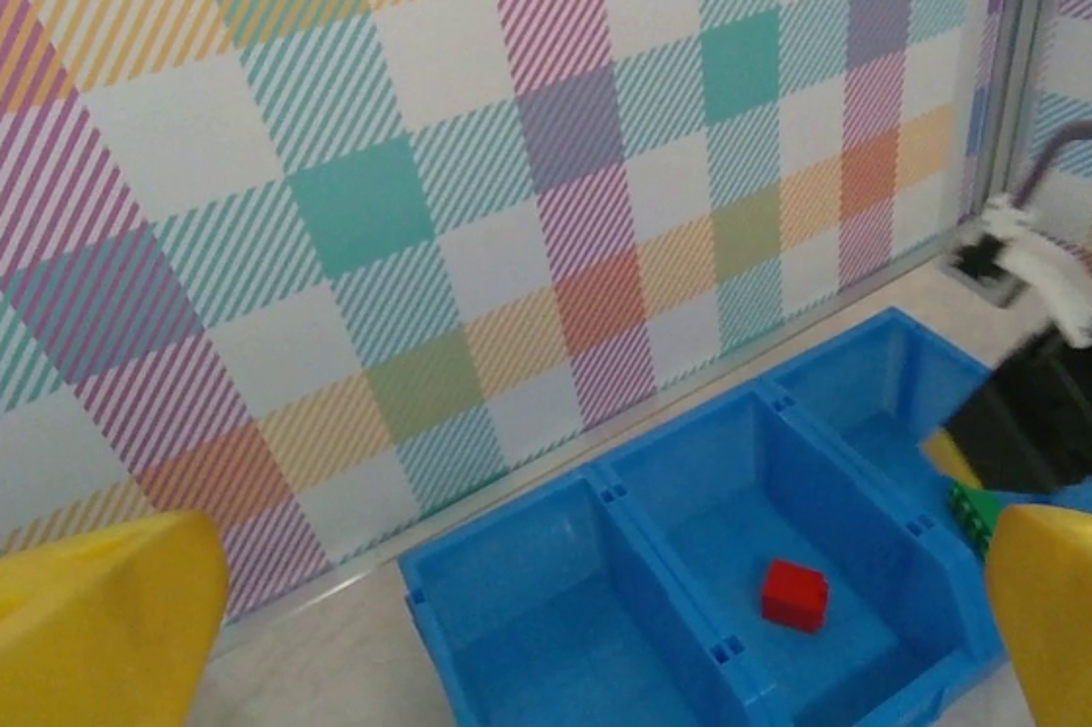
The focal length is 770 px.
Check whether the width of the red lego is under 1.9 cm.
no
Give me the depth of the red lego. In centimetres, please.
54.6 cm
